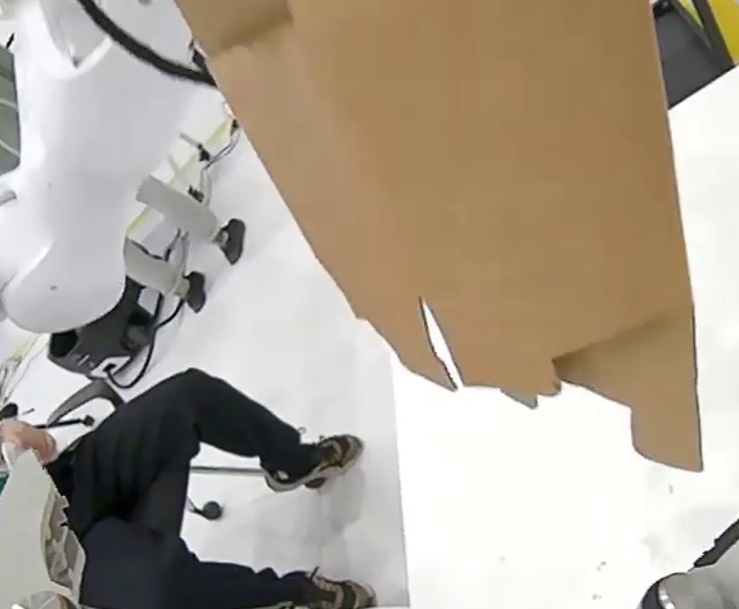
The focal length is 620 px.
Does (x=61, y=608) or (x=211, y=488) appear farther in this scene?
(x=211, y=488)

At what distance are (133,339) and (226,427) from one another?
1.671m

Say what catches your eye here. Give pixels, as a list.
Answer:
- carton [469,72]

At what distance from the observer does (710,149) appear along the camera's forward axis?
48.2cm

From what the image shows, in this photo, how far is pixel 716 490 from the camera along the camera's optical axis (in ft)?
1.164

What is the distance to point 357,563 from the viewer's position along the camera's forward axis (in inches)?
54.06

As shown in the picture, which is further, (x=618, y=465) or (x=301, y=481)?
(x=301, y=481)

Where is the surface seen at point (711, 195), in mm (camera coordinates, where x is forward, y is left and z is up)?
(461, -252, 83)

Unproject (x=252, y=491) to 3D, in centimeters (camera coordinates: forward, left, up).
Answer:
(178.5, 37.1, -55.1)

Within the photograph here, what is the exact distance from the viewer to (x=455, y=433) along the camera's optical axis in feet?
1.742

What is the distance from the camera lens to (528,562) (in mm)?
420

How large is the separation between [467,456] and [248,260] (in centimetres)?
222.0

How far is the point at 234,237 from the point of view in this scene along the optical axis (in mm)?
2760

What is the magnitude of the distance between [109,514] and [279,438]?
38.9 centimetres

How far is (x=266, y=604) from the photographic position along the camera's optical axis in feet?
3.828

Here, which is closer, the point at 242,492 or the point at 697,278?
the point at 697,278

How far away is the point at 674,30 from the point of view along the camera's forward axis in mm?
1285

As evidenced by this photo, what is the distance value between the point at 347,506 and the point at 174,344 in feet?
4.912
